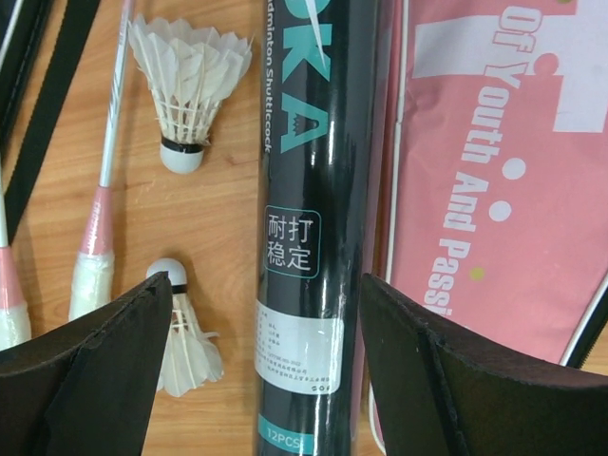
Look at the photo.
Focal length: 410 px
Query: A guess about which side of the shuttlecock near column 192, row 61 the black tube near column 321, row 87 is on turned out incorrect. Which side was guessed, left or right?
Result: left
Query: If some code reports x(the black tube) < x(the shuttlecock) for this photo, which way across the image, left or right, does its x-axis run?
Result: left
Query: Which side of the pink cover near column 531, row 152 do I nudge, left or right, so it ends up farther from the middle of the image?
Result: left
Query: Scanning the photo from its right edge to its left, does the centre come before or after the pink cover near column 531, row 152?
Result: after
